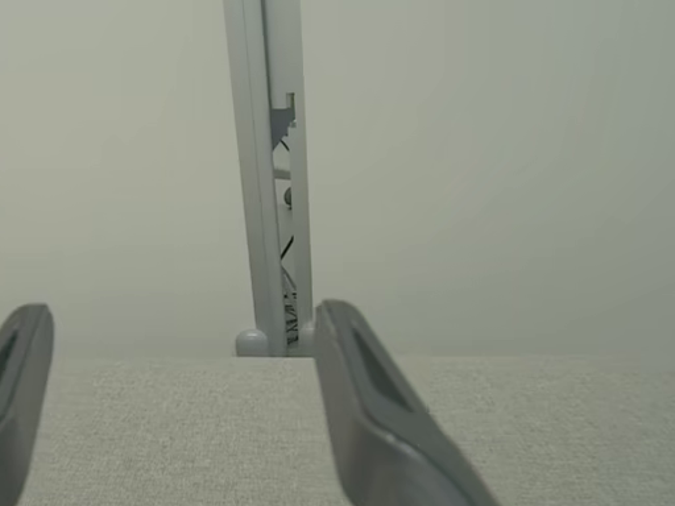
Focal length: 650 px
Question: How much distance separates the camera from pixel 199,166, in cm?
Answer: 66.7

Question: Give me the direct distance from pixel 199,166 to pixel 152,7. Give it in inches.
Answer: 6.4

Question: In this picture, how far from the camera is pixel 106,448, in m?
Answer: 0.334

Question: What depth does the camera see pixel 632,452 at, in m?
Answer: 0.352

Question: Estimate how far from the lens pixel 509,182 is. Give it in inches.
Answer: 27.2

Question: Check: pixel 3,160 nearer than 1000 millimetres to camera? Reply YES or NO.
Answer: YES

